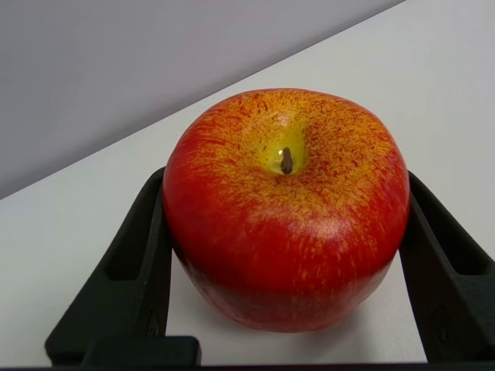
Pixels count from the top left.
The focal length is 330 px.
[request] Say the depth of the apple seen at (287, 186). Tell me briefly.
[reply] The depth of the apple seen at (287, 186) is 82 millimeters.
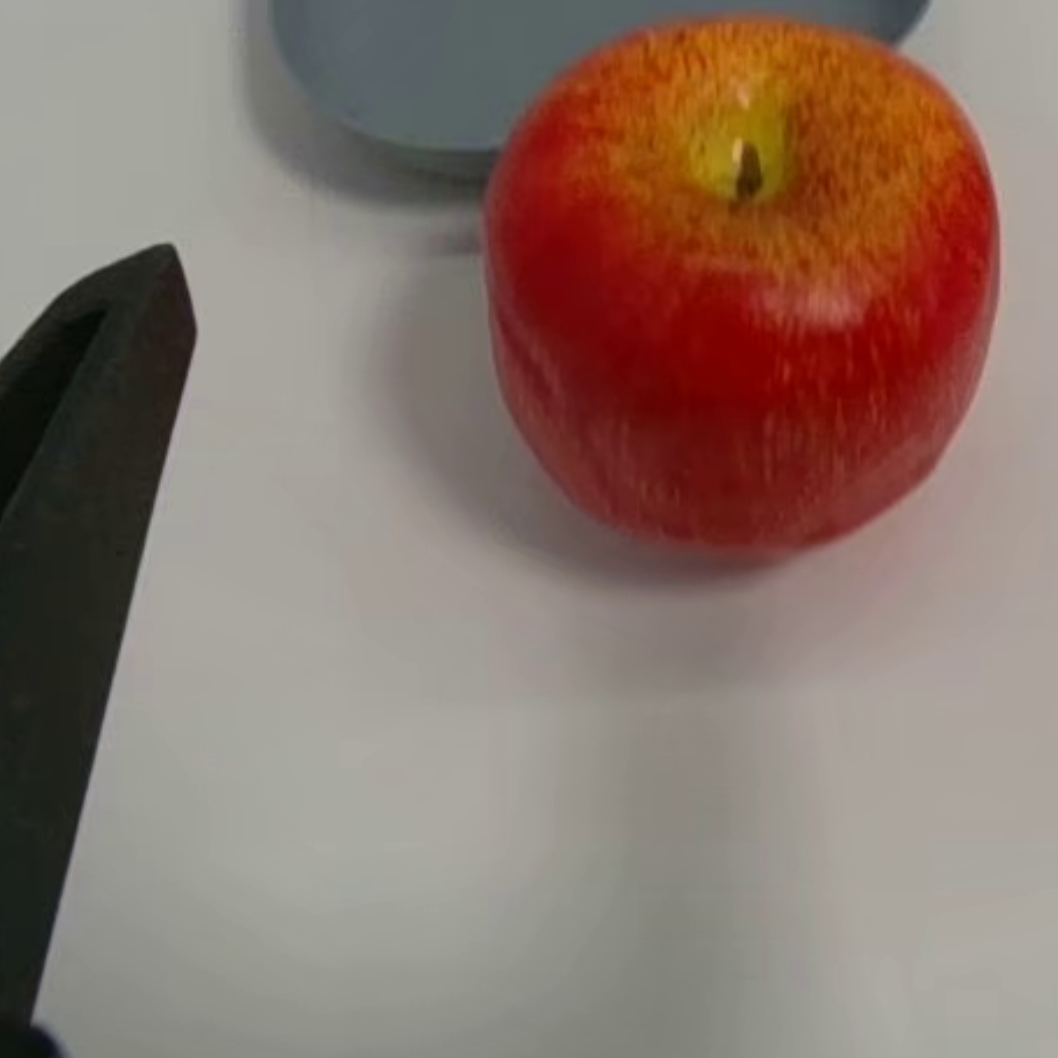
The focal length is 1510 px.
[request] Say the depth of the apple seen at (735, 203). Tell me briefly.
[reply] The depth of the apple seen at (735, 203) is 204 millimeters.
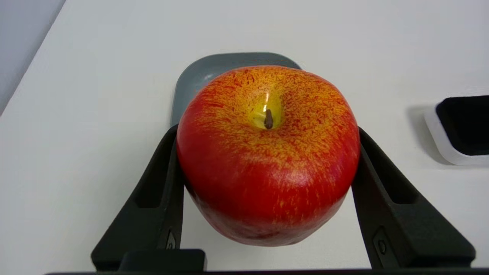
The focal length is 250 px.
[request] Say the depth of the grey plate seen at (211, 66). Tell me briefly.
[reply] The depth of the grey plate seen at (211, 66) is 278 millimeters.
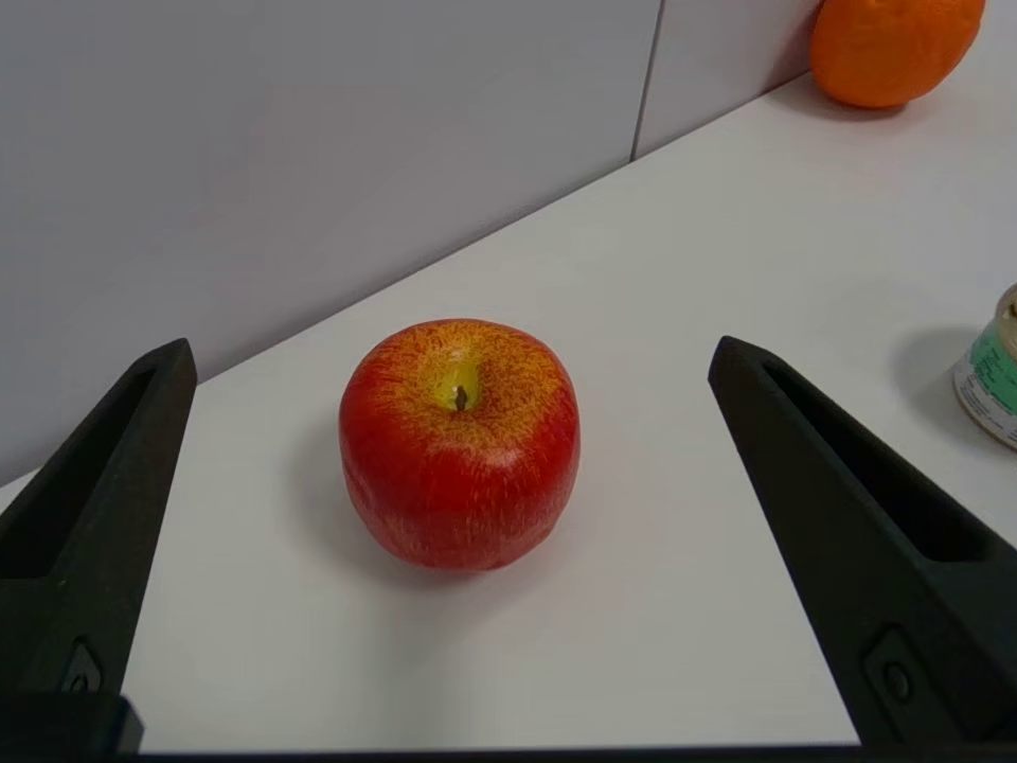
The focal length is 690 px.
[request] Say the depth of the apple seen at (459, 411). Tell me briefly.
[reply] The depth of the apple seen at (459, 411) is 203 millimeters.
